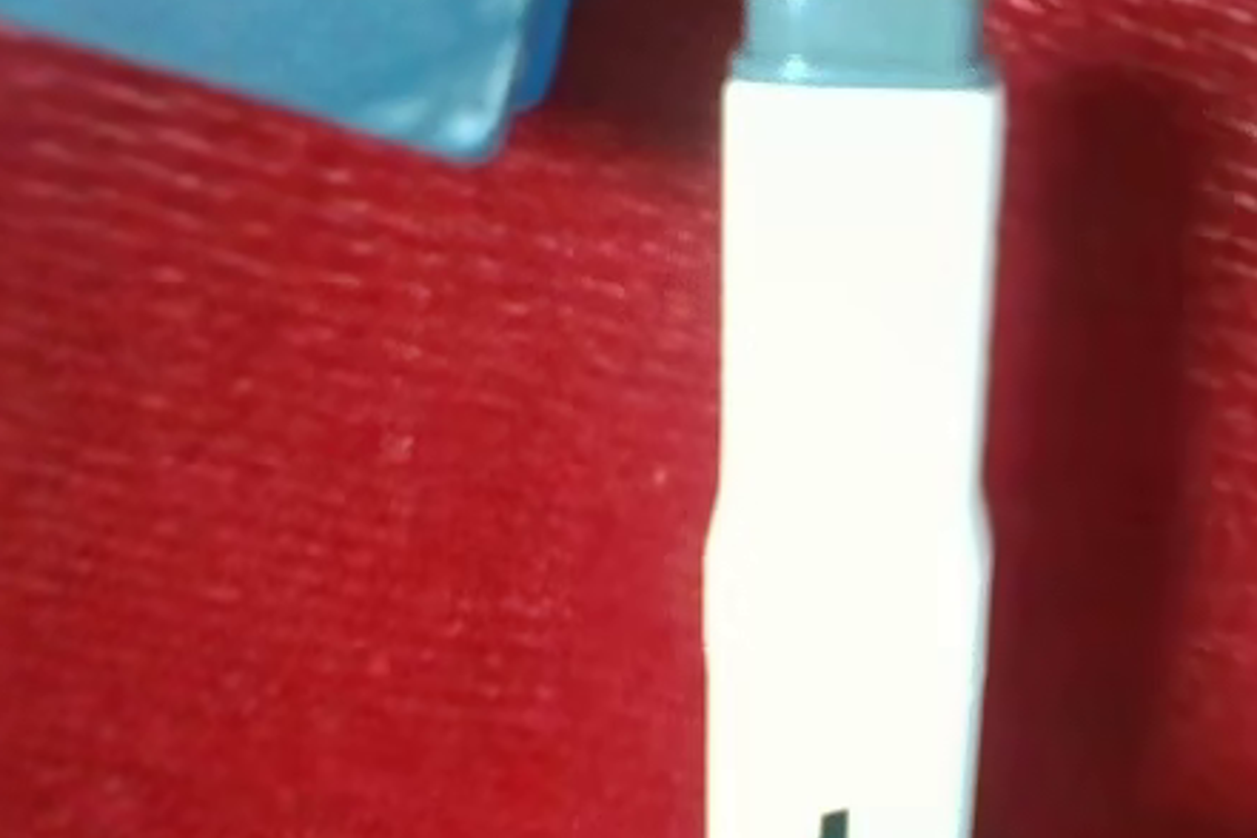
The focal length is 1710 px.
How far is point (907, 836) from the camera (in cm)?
9.9
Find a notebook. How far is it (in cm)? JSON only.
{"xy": [275, 18], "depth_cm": 10.1}
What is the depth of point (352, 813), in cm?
15.0
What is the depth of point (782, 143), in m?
0.087
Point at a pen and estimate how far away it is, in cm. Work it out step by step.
Pixel: (847, 571)
Opposite edges: (706, 624), (988, 631)
Apparent size = √((988 - 706)² + (631 - 624)²) = 282 px
Physical size ≈ 1.6 cm
Distance = focal length × physical size / apparent size = 1710 × 1.6 / 282 = 9.7 cm
